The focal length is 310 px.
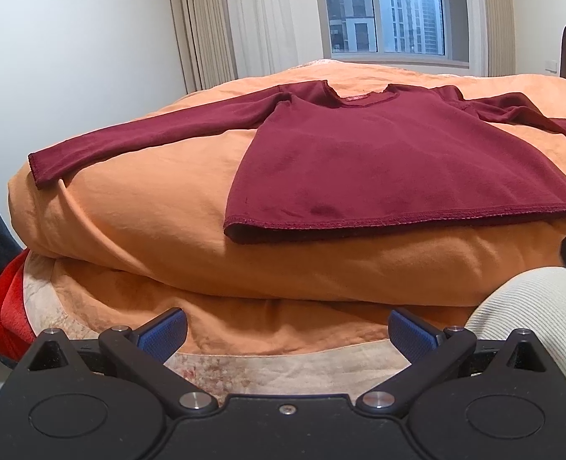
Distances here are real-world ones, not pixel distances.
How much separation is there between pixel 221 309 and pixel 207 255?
0.054 m

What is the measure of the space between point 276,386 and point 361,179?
0.612ft

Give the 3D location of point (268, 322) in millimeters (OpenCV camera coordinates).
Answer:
(-13, 80, 265)

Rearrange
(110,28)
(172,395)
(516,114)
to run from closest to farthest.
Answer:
(172,395) → (516,114) → (110,28)

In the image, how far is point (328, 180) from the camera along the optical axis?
274 mm

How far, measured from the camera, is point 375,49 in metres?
2.833

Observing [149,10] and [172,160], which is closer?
[172,160]

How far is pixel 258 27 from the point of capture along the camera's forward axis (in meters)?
2.416

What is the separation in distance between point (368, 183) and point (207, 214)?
5.61 inches

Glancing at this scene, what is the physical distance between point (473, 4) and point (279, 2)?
1815 millimetres

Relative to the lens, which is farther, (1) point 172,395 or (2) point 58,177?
(2) point 58,177

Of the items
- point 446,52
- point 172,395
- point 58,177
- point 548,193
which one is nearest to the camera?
point 172,395

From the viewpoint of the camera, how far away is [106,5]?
149.4 centimetres

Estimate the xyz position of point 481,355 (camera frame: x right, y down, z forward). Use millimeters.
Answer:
(64, 40, 80)

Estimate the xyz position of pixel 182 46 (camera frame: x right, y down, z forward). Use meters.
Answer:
(-0.964, -1.756, 2.512)

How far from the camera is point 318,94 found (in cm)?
57.0

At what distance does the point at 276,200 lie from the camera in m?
0.265

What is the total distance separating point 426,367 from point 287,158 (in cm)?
26.6

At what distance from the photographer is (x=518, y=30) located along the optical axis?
1803mm

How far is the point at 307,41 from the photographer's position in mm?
2491

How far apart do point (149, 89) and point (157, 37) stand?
1.710 ft

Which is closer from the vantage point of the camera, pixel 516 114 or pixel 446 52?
pixel 516 114

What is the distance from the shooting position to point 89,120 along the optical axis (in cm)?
161.8
